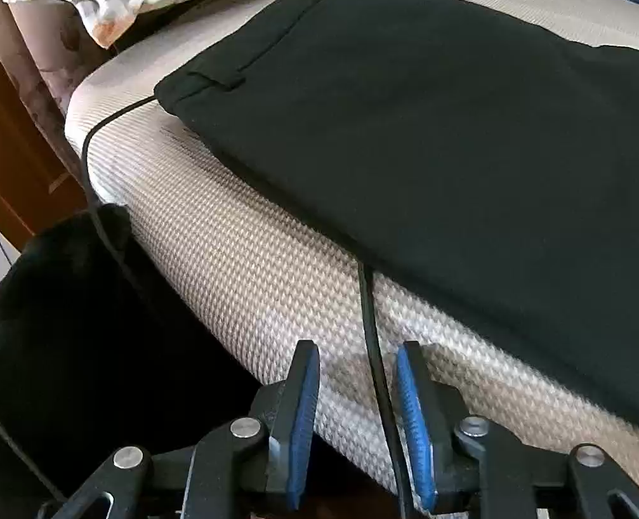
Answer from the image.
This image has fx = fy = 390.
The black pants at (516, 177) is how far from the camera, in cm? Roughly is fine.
roughly 13 cm

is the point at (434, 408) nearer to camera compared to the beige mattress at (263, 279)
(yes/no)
yes

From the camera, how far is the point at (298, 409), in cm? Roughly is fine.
roughly 9 cm

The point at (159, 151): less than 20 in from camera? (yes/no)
yes

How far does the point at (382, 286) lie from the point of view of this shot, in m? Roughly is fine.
roughly 0.13 m

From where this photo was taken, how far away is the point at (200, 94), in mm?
roughly 208 mm

